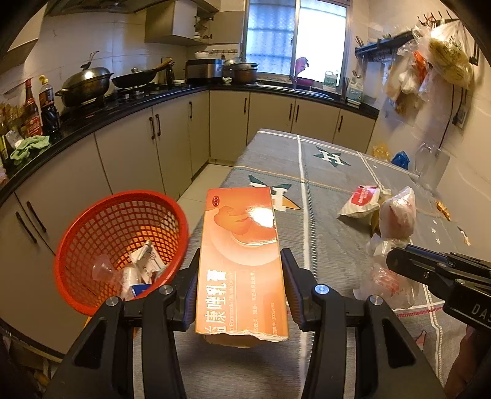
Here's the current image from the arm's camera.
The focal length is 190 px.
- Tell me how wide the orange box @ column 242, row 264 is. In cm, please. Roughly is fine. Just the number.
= 4
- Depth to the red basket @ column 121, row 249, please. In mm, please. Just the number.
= 292
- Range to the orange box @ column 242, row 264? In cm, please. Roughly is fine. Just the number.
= 10
